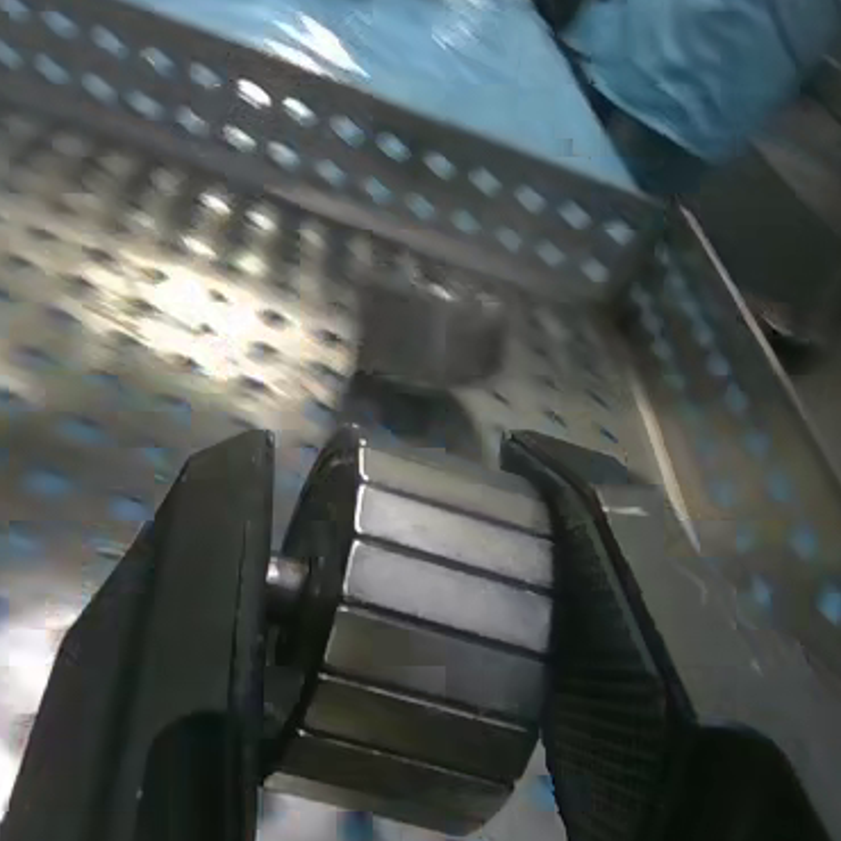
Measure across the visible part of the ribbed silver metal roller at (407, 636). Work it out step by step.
Physical size ~ 3.2 cm
Edge pixels: (365, 807), (452, 459)
Size in the image = sqrt((452 - 365)**2 + (807 - 459)**2) = 359 px
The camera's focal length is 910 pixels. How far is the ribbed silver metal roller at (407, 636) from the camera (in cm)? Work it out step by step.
Depth = focal length * physical size / size in the image = 910 * 3.2 / 359 = 8.1 cm
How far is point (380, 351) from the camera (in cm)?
20.3
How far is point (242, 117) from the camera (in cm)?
26.4
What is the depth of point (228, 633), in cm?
6.5
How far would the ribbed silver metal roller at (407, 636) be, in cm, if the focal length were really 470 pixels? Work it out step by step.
Depth = focal length * physical size / size in the image = 470 * 3.2 / 359 = 4.2 cm
